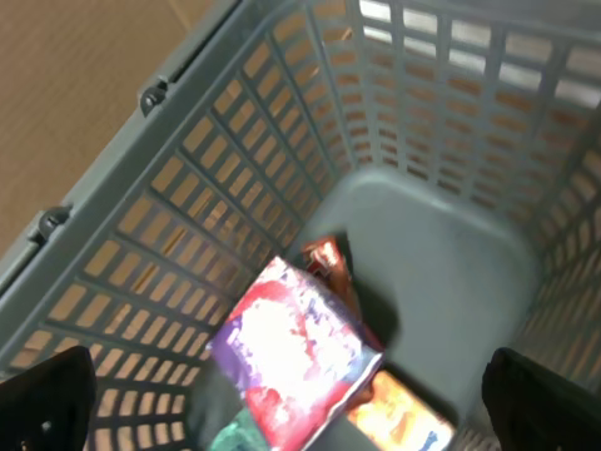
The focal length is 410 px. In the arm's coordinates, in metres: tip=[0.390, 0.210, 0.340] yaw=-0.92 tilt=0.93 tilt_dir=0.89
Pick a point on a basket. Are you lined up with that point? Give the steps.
Basket: at (453, 130)
Spot straight below the gripper: (386, 404)
Gap right in the picture ≈ 0.080 m
Gap up in the picture ≈ 0.208 m
Picture right, in the arm's axes = (cos(yaw), sin(yaw)) = (cos(-0.92), sin(-0.92)) = (0.606, -0.796)
Picture up, in the arm's axes = (-sin(yaw), cos(yaw)) = (0.796, 0.606)
Move = gap right × picture right + gap up × picture up = 0.080 × (0.606, -0.796) + 0.208 × (0.796, 0.606) = (0.214, 0.062) m
New position = tip + move = (0.390, 0.210) + (0.214, 0.062) = (0.604, 0.272) m
Distance to move = √(0.214² + 0.062²) = 0.223 m
Lined up (within 0.02 m)? 0.223 ≥ 0.02, so no
